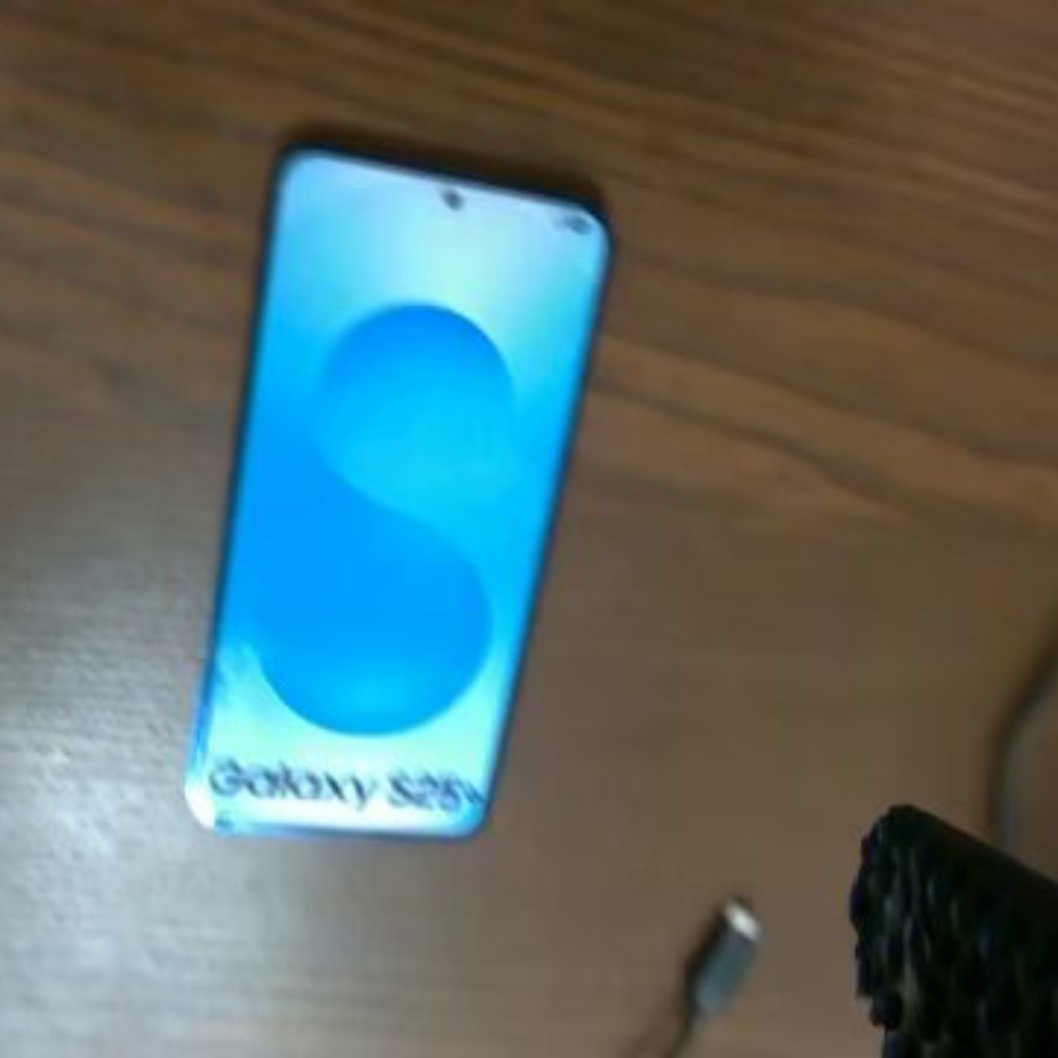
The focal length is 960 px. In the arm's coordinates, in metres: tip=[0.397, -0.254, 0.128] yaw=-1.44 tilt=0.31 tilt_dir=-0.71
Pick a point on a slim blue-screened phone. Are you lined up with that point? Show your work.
Slim blue-screened phone: at (433, 274)
Where the gripper would land: (274, 542)
Error right in the picture ≈ 0.034 m
Error up in the picture ≈ 0.058 m
Picture right, in the arm's axes = (cos(yaw), sin(yaw)) = (cos(-1.44), sin(-1.44)) = (0.130, -0.991)
Picture up, in the arm's axes = (-sin(yaw), cos(yaw)) = (0.991, 0.130)
Move = error right * picture right + error up * picture up = 0.034 * (0.130, -0.991) + 0.058 * (0.991, 0.130) = (0.062, -0.026) m
New position = tip + move = (0.397, -0.254) + (0.062, -0.026) = (0.459, -0.280) m
Length of the move = sqrt(0.062^2 + (-0.026)^2) = 0.067 m
Lined up (within 0.02 m)? 0.067 >= 0.02, so no
